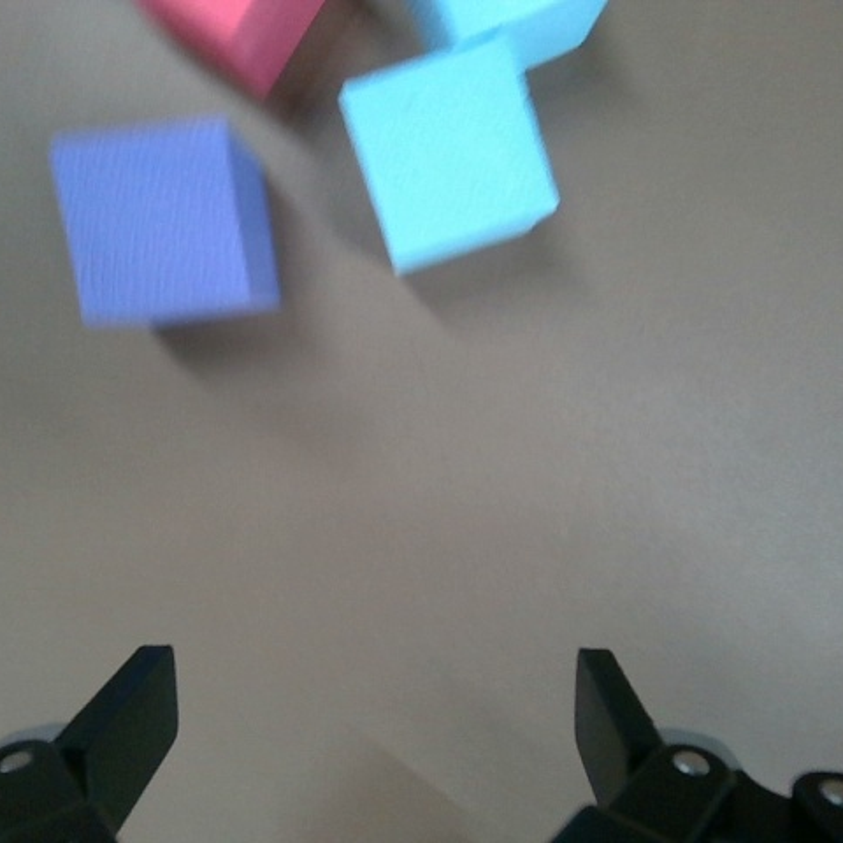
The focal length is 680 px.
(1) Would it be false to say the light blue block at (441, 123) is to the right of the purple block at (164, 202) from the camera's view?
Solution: no
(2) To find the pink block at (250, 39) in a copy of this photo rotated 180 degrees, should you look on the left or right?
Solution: right
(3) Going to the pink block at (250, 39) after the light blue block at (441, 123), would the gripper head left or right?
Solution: left
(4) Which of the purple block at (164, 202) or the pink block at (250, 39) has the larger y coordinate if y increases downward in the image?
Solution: the purple block
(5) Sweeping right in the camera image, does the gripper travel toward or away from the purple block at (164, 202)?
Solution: away from
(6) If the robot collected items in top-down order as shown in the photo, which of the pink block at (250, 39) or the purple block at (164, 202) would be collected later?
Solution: the purple block
